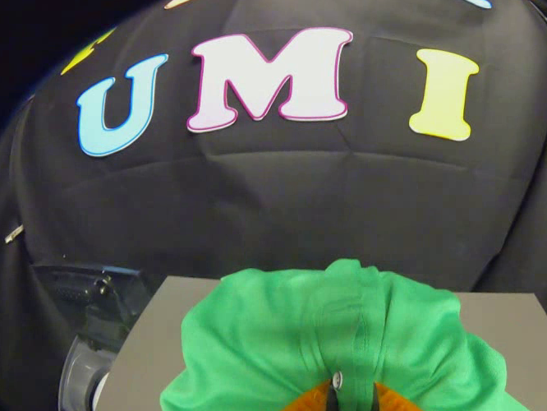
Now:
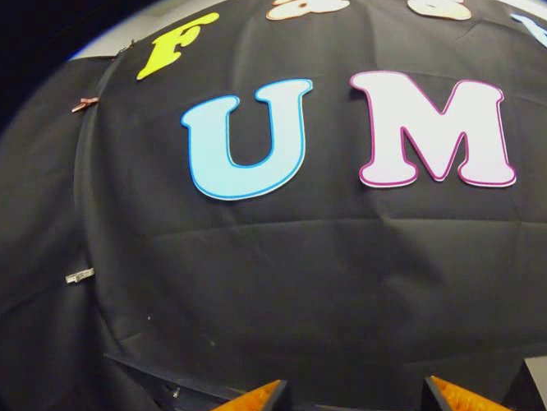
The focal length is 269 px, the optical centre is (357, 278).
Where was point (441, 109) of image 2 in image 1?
[270, 58]
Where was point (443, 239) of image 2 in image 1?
[260, 170]
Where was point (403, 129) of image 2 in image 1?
[228, 81]
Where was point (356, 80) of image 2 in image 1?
[198, 48]
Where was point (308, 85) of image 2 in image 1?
[164, 58]
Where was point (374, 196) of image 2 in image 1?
[201, 139]
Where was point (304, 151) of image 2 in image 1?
[152, 111]
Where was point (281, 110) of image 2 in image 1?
[140, 82]
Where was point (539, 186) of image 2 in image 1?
[381, 119]
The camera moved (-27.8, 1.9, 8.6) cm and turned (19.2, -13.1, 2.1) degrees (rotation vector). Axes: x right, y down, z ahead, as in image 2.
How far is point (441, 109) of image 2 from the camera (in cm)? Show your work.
Match in image 1: (270, 58)
Lens distortion: too large to triangulate
Depth: about 45.0 cm
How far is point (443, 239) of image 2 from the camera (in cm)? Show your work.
Match in image 1: (260, 170)
Lens distortion: too large to triangulate
Depth: about 55.5 cm
